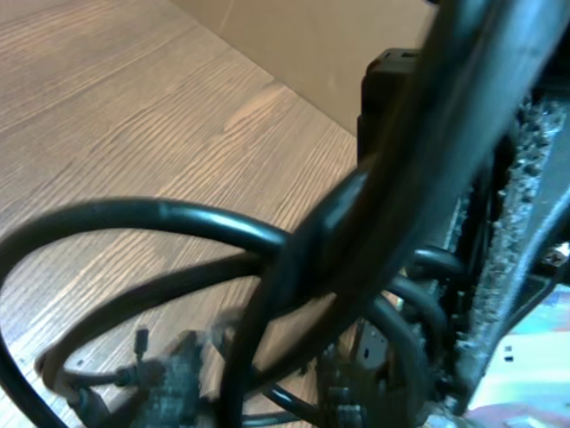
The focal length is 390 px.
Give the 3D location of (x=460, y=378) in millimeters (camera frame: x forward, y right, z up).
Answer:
(78, 35, -33)

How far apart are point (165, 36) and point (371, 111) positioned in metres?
0.775

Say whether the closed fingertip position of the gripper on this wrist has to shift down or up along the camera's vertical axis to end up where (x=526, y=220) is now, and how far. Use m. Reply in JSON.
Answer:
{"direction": "up", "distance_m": 0.032}

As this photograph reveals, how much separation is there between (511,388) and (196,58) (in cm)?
75.2

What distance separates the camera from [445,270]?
0.087 meters

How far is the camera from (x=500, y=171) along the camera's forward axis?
0.095 metres

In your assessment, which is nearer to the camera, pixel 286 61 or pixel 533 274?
pixel 533 274

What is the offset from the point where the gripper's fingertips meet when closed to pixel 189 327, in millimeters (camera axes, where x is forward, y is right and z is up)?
(384, -114, -109)

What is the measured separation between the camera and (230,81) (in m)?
0.800

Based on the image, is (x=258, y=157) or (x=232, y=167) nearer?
(x=232, y=167)

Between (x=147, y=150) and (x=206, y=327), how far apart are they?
29.2cm

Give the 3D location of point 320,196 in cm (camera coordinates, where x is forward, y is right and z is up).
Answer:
(73.2, 6.5, 3.2)

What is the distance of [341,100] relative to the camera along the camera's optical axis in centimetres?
86.6

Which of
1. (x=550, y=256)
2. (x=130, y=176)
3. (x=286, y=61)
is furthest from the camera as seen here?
(x=286, y=61)

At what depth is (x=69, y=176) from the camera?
510mm

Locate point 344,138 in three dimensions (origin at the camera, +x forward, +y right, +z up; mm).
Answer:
(879, 134, 170)

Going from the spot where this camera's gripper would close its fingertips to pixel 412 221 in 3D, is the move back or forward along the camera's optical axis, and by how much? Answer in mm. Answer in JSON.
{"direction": "back", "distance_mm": 41}

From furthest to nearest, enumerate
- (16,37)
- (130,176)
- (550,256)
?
1. (16,37)
2. (130,176)
3. (550,256)

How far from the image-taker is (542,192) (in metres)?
0.087

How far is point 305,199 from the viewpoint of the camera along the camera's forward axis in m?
0.711

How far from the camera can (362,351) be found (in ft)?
1.817

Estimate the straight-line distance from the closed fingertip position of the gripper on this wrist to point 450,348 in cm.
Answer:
4.3

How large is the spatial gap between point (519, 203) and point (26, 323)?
465 millimetres

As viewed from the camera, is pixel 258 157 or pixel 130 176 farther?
pixel 258 157

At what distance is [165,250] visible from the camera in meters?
0.520

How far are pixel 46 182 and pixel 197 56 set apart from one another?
0.436 metres

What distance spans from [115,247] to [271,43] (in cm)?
57.7
